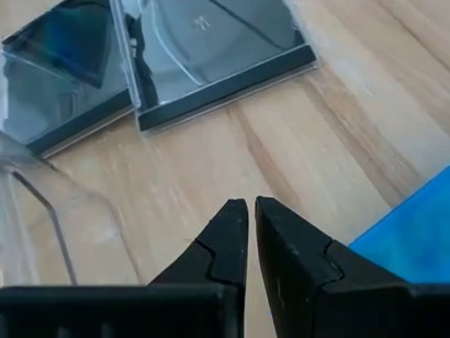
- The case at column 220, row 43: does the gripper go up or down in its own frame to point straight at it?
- Up
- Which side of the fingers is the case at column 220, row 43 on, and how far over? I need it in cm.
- Left by 0.7 cm
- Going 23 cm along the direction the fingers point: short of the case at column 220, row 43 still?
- No
